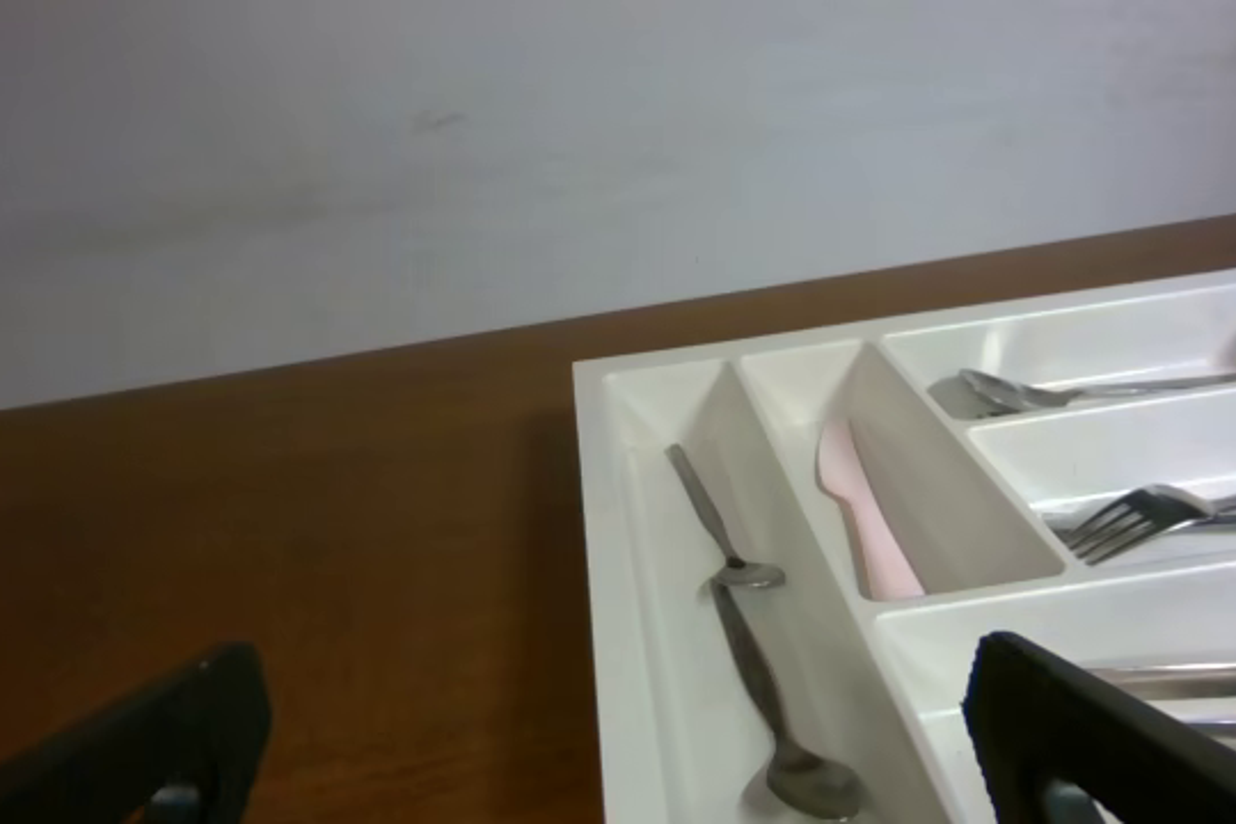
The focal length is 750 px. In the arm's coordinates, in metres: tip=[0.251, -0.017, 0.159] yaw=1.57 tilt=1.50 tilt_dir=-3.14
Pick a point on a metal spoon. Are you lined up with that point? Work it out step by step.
Metal spoon: at (745, 573)
Spot straight below the gripper: below the image
Gap right in the image ≈ 0.040 m
Gap up in the image ≈ 0.190 m
Image right, in the arm's axes = (cos(yaw), sin(yaw)) = (cos(1.57), sin(1.57)) = (0.001, 1.000)
Image up, in the arm's axes = (-sin(yaw), cos(yaw)) = (-1.000, 0.001)
Move = gap right * image right + gap up * image up = 0.040 * (0.001, 1.000) + 0.190 * (-1.000, 0.001) = (-0.190, 0.040) m
New position = tip + move = (0.251, -0.017) + (-0.190, 0.040) = (0.061, 0.023) m
Distance to move = sqrt((-0.190)^2 + 0.040^2) = 0.194 m
Lined up (within 0.02 m)? 0.194 >= 0.02, so no
